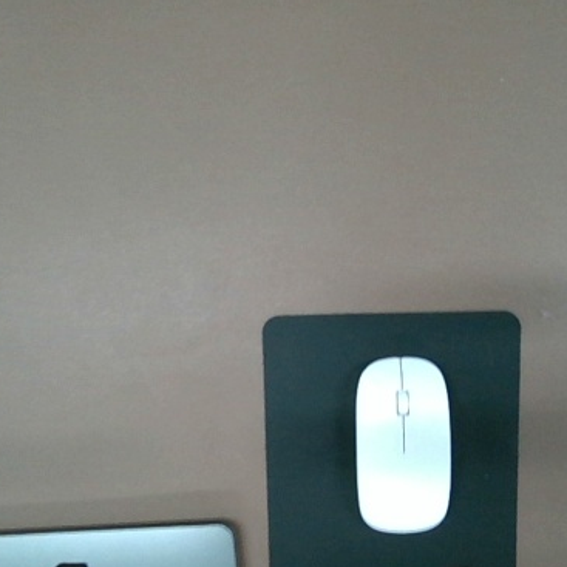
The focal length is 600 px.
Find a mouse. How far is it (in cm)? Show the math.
Pixel: (402, 396)
Edges: (403, 356), (403, 533)
Apparent size = 533 − 356 = 177 px
True size ≈ 11.5 cm
Depth = focal length × true size / apparent size = 600 × 11.5 / 177 = 39.0 cm
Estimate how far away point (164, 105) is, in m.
0.380
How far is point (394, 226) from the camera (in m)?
0.379
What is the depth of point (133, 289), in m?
0.394
